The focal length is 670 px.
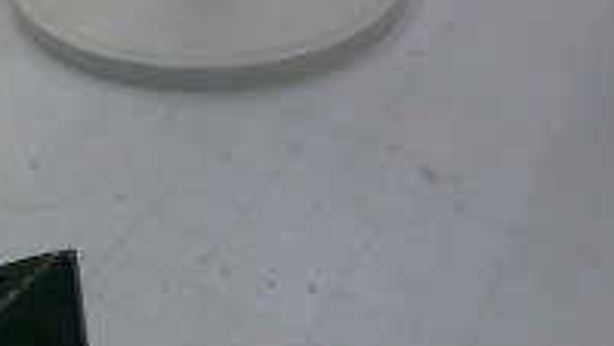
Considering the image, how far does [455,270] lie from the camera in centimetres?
23.7

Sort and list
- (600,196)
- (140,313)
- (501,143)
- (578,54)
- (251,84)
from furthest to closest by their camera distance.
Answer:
(578,54)
(251,84)
(501,143)
(600,196)
(140,313)

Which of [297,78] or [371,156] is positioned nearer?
[371,156]

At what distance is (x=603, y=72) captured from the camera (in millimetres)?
328

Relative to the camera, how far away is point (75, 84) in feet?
1.02

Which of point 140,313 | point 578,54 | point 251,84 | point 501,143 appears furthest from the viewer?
point 578,54

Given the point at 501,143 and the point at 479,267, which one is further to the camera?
the point at 501,143

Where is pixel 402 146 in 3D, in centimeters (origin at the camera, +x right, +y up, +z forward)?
(4.1, 1.1, 28.5)

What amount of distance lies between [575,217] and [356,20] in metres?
0.14

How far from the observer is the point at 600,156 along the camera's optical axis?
0.28 metres

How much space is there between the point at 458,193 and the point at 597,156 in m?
0.07

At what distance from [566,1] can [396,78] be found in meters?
0.13

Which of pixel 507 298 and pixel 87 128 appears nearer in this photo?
pixel 507 298

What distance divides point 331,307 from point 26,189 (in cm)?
12.8

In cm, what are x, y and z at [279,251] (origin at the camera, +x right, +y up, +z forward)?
(-1.0, -2.9, 24.2)

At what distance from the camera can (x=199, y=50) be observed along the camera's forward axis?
31.2 cm

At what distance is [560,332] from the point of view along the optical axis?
218mm

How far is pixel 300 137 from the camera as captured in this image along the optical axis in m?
0.29

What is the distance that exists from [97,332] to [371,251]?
0.321 feet

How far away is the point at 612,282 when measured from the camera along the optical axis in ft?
0.77

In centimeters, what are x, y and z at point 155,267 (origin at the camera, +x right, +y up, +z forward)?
(-5.3, -3.3, 23.6)

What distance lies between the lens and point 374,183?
0.27 m
